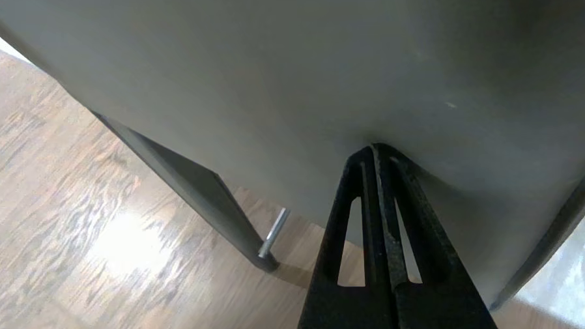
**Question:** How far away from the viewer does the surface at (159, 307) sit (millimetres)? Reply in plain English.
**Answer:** Around 869 mm.

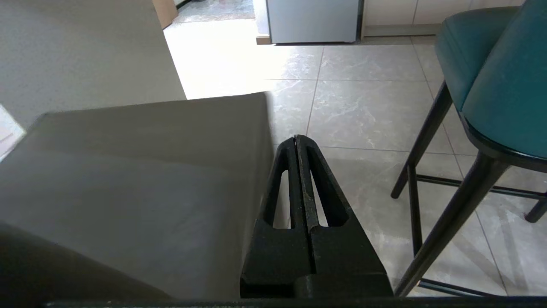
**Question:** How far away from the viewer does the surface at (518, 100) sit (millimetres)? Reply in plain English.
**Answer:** Around 318 mm.

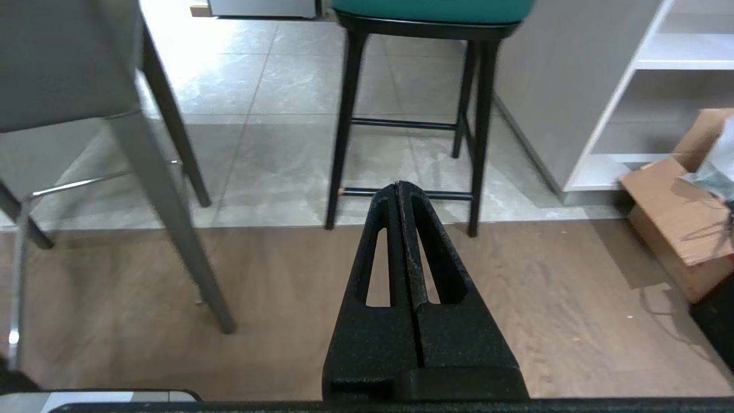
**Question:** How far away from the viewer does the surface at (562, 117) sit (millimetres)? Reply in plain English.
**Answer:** Around 1017 mm.

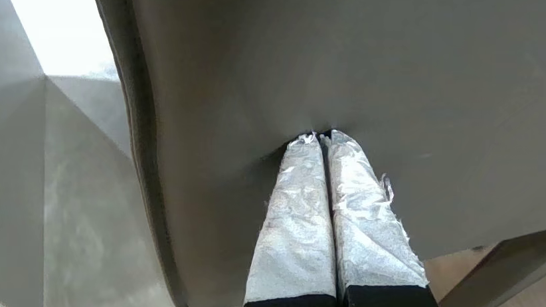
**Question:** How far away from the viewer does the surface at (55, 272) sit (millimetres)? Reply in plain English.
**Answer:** Around 772 mm.

